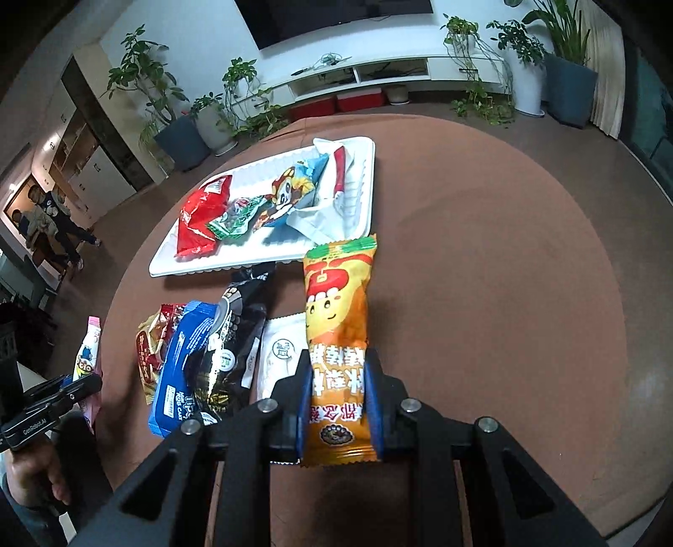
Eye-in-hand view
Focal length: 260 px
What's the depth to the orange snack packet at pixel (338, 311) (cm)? 11.6
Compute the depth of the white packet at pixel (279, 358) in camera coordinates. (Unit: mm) 173
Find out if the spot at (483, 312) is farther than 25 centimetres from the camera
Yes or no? no
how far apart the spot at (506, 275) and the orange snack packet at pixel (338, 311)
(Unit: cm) 13.6
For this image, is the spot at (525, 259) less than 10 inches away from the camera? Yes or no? yes
